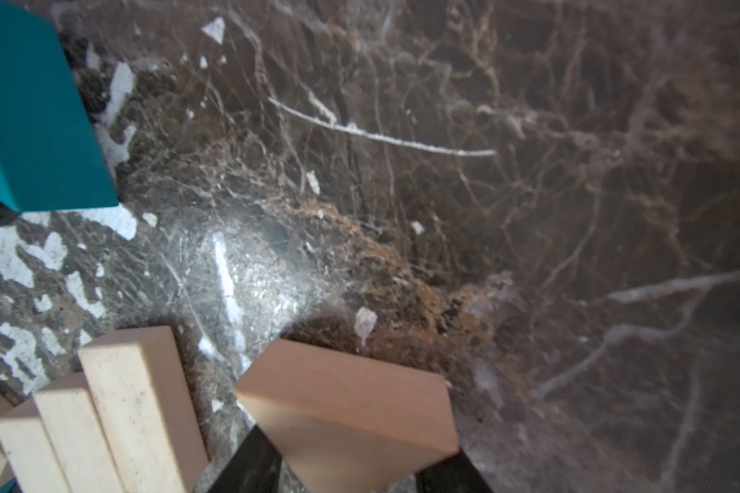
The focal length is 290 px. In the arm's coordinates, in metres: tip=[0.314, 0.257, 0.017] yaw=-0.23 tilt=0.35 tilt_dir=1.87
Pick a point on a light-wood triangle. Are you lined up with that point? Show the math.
Light-wood triangle: pixel (351, 409)
Going straight down, the gripper lands at: (347, 418)
Offset right in the image ~ 0.004 m
Offset up in the image ~ 0.017 m
Image right, in the arm's axes = (cos(yaw), sin(yaw)) = (cos(-0.23), sin(-0.23)) = (0.974, -0.228)
Image up, in the arm's axes = (-sin(yaw), cos(yaw)) = (0.228, 0.974)
Move = offset right * image right + offset up * image up = 0.004 * (0.974, -0.228) + 0.017 * (0.228, 0.974) = (0.008, 0.016) m
Target = tip + move = (0.314, 0.257) + (0.008, 0.016) = (0.322, 0.273) m
Length of the move = sqrt(0.008**2 + 0.016**2) = 0.018 m
Lined up (within 0.02 m)? 0.018 < 0.02, so yes
